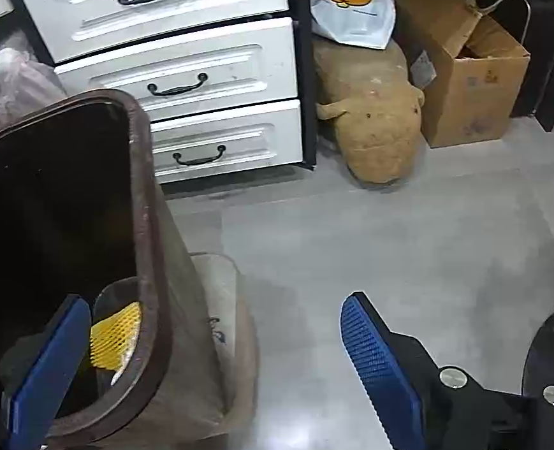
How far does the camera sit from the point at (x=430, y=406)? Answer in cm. Maybe 7.3 centimeters.
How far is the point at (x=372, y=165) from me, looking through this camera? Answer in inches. Somewhere near 32.1 inches.
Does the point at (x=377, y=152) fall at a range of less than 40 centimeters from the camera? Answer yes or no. No
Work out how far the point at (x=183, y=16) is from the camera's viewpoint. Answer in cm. Maybe 56.0 centimeters.
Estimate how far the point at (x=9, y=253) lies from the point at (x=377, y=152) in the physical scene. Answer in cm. Approximately 68.5 centimeters.
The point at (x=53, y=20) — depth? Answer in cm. I'd estimate 50.9 centimeters.
